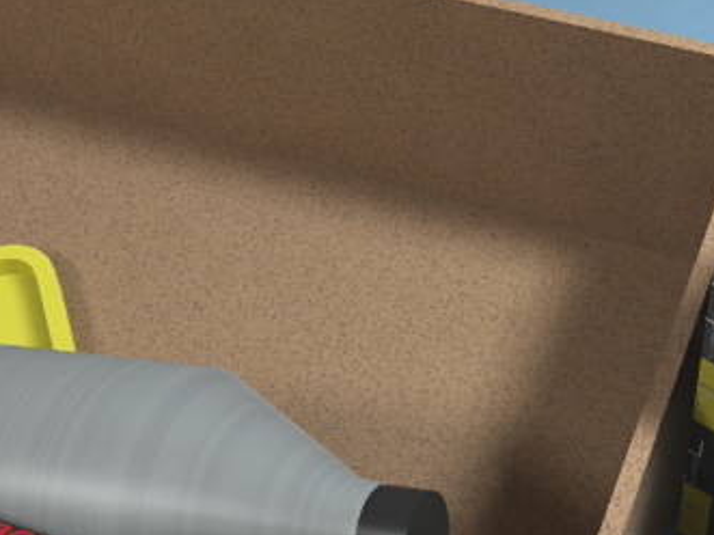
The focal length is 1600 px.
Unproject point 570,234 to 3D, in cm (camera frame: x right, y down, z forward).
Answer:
(9.3, -1.5, 69.1)

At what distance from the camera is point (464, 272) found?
68.2cm

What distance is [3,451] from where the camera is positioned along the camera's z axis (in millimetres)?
483

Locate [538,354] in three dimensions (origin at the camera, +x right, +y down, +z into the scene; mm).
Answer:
(74, 36, 650)

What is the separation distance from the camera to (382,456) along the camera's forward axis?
2.049 feet

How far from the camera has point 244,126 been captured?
2.391ft

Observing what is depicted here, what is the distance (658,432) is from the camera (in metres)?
0.486

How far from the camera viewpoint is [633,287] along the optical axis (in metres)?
0.669

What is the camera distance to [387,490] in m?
0.463

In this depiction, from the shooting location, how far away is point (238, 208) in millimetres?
717

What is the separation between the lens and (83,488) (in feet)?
1.531
